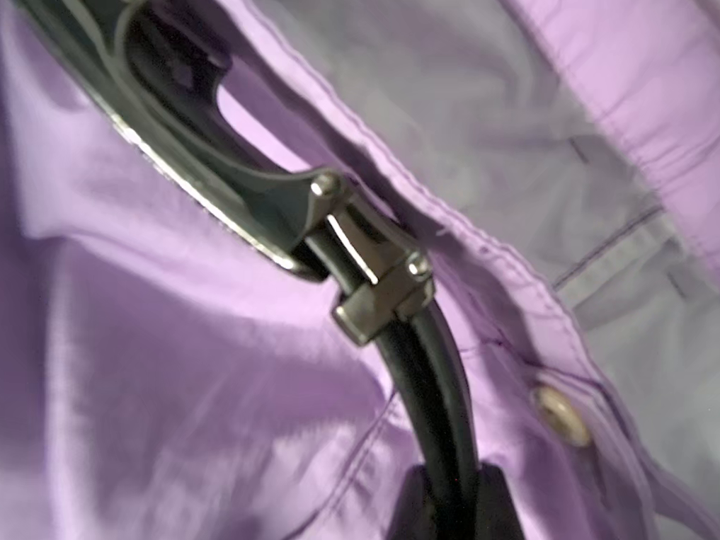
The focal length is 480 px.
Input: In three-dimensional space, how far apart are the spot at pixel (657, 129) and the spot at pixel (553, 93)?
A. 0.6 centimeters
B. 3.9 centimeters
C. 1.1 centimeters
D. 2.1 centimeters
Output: B
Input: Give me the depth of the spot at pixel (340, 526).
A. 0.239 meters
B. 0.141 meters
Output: B
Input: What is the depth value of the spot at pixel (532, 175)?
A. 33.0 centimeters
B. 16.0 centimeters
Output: B
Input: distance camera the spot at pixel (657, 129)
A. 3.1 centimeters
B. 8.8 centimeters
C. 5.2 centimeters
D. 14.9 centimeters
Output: D
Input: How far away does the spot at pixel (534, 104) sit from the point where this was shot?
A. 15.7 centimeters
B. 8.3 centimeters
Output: A
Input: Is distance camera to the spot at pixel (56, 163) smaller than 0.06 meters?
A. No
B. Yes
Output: A
